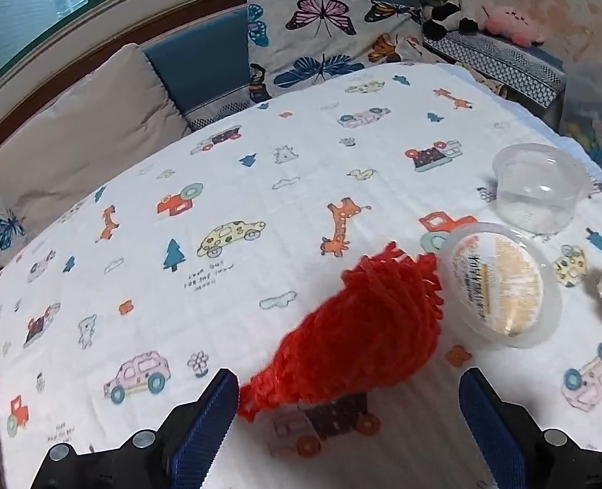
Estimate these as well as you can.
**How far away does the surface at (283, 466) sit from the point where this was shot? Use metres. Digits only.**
0.128

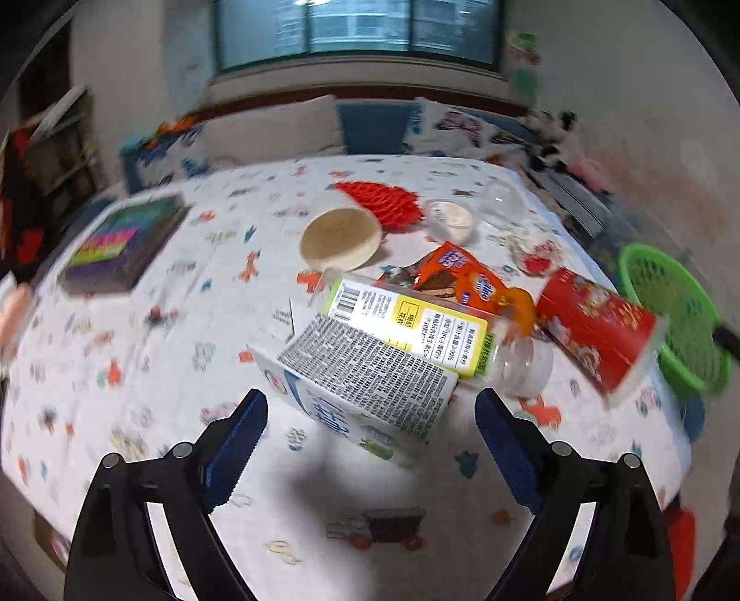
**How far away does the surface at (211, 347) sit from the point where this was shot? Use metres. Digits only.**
0.217

